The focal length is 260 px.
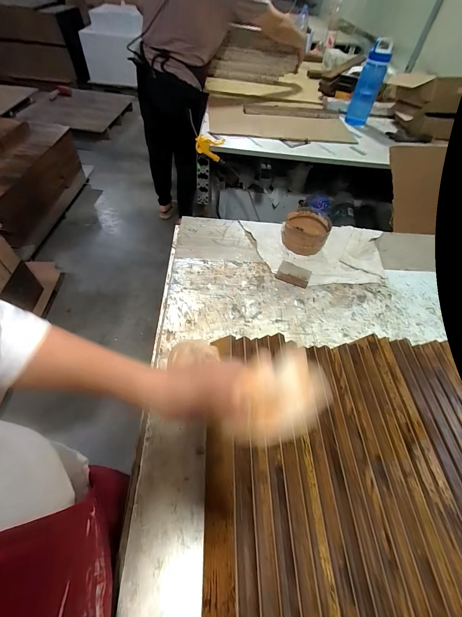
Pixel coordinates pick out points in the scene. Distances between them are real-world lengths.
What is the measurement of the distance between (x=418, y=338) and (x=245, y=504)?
0.45m

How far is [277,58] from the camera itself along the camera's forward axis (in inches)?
58.97

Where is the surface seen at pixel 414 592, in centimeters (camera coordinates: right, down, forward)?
(19.0, 29.3, 27.3)

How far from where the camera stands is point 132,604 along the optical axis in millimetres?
277

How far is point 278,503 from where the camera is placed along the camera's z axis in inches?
12.24

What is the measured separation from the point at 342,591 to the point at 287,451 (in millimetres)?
132

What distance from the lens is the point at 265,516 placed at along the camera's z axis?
30.3 cm

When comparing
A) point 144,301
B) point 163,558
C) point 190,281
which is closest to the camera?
point 163,558

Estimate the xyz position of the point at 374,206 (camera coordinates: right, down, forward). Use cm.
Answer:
(79.1, -56.1, 145.6)

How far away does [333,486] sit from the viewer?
32.4 centimetres

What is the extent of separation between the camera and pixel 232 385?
290mm

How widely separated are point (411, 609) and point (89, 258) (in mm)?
2231

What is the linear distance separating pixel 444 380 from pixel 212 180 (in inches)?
52.37

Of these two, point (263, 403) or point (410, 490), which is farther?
point (410, 490)

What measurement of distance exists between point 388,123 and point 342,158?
0.50 meters

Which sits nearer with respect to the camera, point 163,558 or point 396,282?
point 163,558

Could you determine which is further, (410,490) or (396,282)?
(396,282)

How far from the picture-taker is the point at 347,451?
0.35 m

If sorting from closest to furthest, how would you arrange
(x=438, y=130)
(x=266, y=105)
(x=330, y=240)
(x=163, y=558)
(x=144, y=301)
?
(x=163, y=558) → (x=330, y=240) → (x=438, y=130) → (x=266, y=105) → (x=144, y=301)

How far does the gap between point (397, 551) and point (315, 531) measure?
91 mm

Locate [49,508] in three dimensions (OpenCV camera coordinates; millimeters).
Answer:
(-123, 135, 179)

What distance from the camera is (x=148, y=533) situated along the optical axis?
0.31m

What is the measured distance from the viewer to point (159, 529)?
0.32 m
